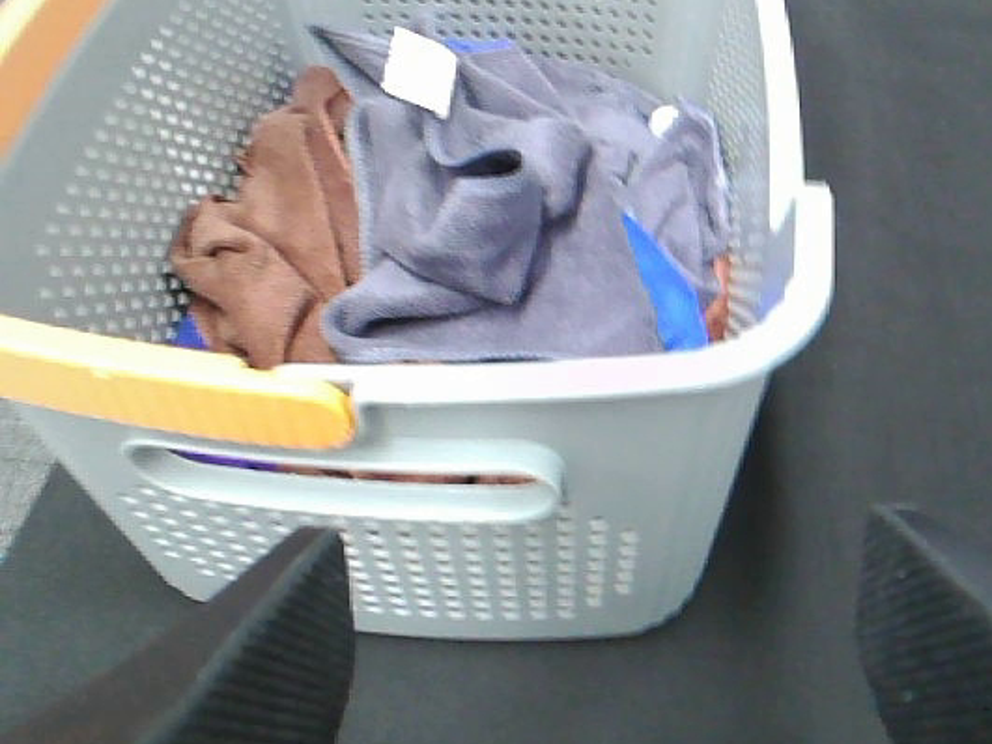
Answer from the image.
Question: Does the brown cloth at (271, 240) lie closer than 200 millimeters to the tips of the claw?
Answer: no

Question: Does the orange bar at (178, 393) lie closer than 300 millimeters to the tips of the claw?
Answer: yes

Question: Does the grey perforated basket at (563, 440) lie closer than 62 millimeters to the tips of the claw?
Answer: no

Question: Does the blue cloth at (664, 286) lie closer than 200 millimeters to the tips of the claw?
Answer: no

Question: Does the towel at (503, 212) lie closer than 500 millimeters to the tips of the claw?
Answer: yes

